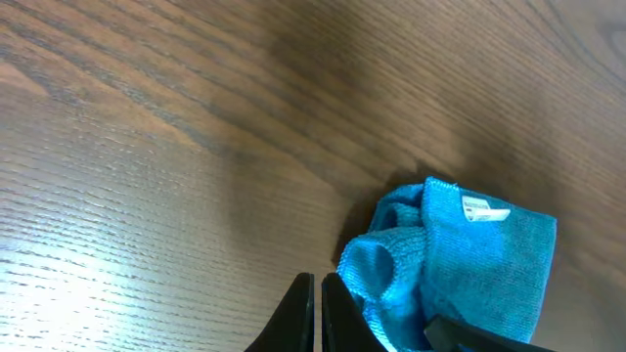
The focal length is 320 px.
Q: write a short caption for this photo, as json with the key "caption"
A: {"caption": "a crumpled blue cloth on a brown wooden surface, with dark gripper parts at the bottom edge"}
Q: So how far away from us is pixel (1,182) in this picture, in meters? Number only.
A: 0.145
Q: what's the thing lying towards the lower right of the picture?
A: it's a crumpled blue cloth with a small white tag.
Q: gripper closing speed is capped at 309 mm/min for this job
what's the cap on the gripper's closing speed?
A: 309 mm/min
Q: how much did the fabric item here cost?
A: i can't tell what it cost from a photo.
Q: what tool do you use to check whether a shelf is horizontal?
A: a spirit level
